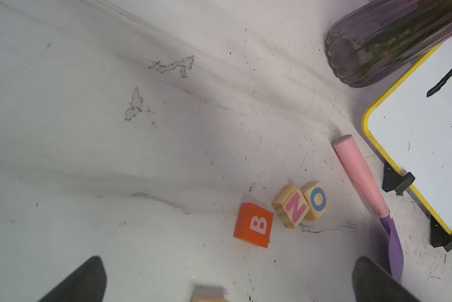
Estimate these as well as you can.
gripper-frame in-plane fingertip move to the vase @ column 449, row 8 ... right 23.1 cm; up 7.9 cm
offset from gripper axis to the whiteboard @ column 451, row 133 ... right 30.5 cm; down 6.8 cm
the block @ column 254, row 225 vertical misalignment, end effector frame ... down 8.0 cm
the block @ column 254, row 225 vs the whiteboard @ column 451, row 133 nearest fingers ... the block
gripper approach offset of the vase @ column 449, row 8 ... 22.7 cm
